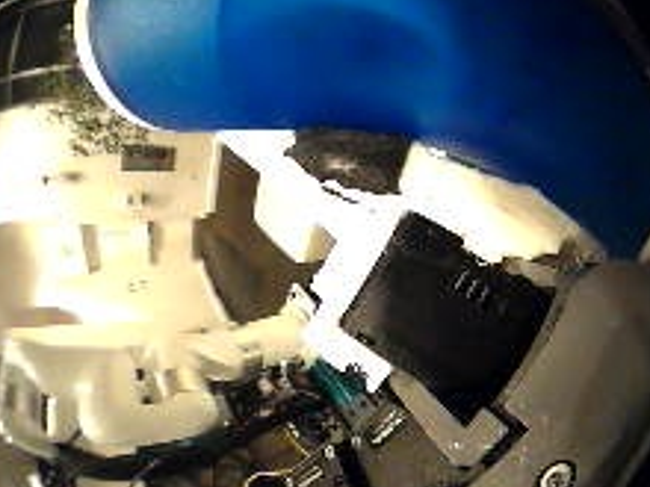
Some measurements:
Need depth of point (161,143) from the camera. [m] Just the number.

2.047

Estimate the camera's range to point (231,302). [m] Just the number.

2.430

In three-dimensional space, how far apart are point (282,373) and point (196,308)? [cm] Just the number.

271.5

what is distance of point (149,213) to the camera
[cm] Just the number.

231.3

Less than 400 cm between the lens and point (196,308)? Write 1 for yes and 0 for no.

1

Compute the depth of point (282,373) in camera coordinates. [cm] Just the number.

47.4

